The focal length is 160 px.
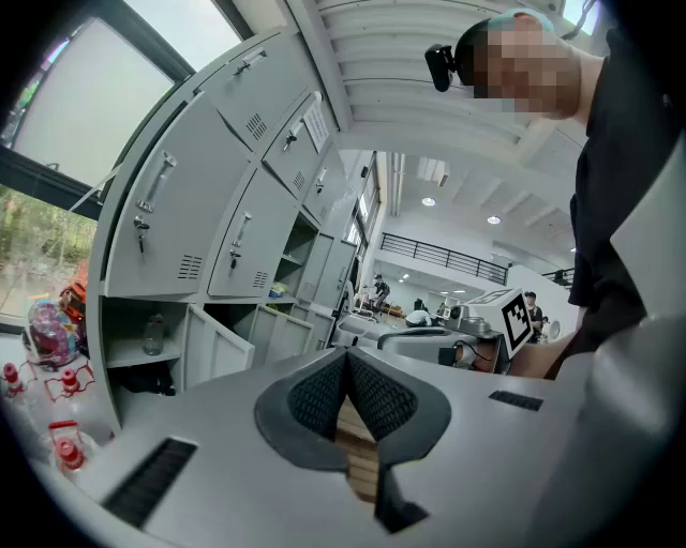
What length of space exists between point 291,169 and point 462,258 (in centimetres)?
541.8

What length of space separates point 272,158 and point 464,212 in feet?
19.950

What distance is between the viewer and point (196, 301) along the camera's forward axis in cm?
37.1

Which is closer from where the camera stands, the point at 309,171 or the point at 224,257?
the point at 224,257

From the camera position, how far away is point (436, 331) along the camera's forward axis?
19.5cm

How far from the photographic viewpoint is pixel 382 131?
1.458 meters

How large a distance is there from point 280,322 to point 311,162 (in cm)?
74.3

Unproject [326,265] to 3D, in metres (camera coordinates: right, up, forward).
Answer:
(-0.103, 0.036, 0.975)

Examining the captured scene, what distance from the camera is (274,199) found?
21.88 inches

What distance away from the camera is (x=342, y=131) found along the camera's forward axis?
5.252ft

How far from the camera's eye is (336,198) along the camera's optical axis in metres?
1.048

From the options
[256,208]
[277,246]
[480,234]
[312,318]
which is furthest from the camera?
[480,234]

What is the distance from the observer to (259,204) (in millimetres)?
497

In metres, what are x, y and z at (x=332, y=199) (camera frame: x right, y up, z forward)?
(-0.069, 0.474, 1.004)

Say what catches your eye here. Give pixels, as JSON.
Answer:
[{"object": "small clear bottle", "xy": [154, 333]}]

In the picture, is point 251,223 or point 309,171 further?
point 309,171

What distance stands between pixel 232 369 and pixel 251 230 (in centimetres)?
42.1

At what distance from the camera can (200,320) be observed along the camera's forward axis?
33.9cm
